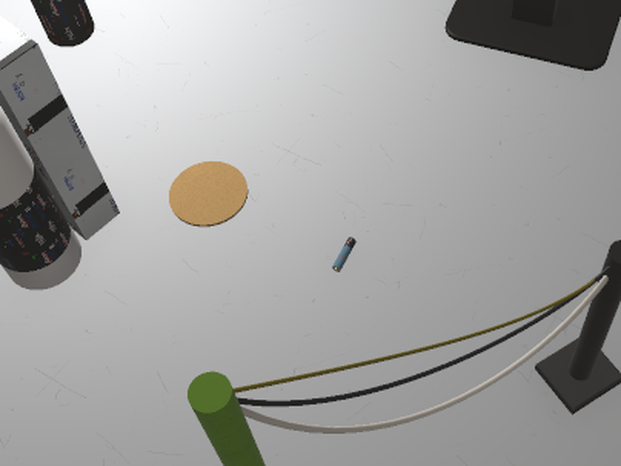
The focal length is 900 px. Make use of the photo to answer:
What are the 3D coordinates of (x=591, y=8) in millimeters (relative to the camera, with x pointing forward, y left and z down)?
(1210, -380, -304)

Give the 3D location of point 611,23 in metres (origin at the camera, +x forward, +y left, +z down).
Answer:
(1.191, -0.401, -0.279)

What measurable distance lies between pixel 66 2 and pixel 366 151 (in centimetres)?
44.5

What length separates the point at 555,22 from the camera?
1.202 meters

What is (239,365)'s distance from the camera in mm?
974

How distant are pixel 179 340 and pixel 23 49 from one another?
34.0cm

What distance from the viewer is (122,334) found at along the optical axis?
1.011m

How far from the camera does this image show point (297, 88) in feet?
3.912

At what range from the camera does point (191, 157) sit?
1.144m

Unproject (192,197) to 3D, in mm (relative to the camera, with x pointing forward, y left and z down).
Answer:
(1103, 142, -42)

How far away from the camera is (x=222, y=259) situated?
1054 millimetres

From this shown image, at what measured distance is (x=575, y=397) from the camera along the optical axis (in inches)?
35.33

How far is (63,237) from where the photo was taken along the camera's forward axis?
1025 mm

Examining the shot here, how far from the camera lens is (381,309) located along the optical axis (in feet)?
3.263
